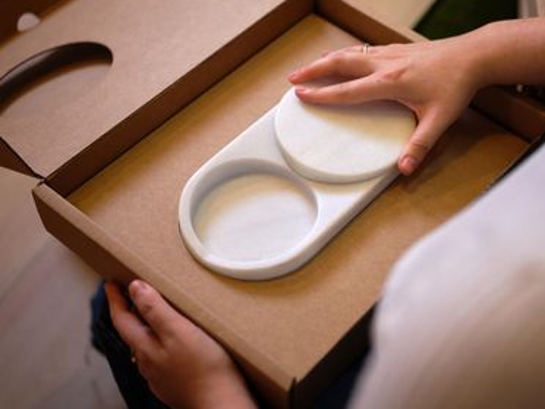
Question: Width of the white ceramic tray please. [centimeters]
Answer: around 10.9 cm

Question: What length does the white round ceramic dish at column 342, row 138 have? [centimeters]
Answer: around 10.7 cm

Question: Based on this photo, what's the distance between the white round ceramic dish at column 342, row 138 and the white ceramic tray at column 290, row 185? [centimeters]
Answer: around 5.7 cm

